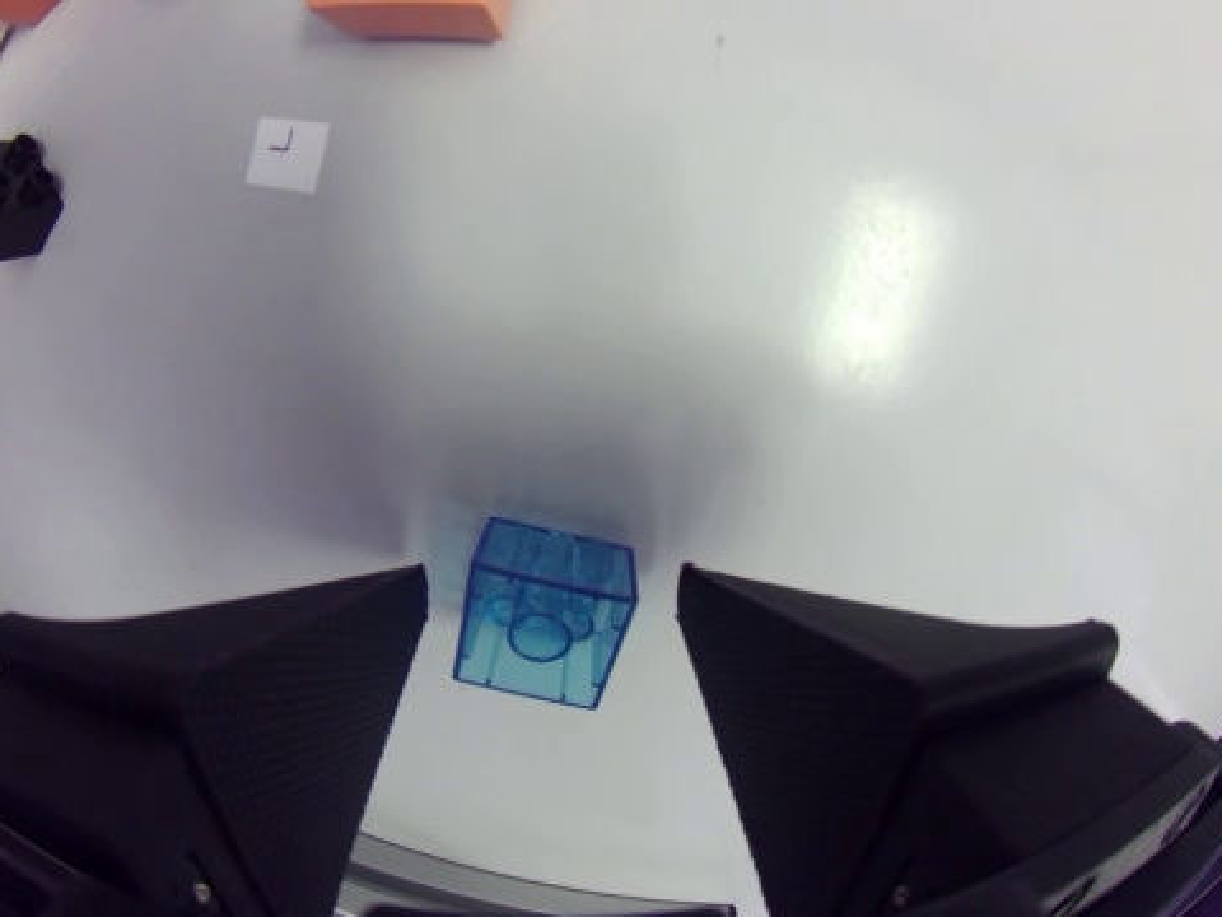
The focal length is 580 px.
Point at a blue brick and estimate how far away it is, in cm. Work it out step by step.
Pixel: (543, 607)
Edges: (464, 596), (625, 631)
Apparent size = √((625 − 464)² + (631 − 596)²) = 165 px
Actual size ≈ 3.2 cm
Distance from the camera = focal length × actual size ÷ apparent size = 580 × 3.2 ÷ 165 = 11.2 cm
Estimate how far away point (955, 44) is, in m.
0.081
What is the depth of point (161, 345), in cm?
11.7
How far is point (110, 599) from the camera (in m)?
0.150
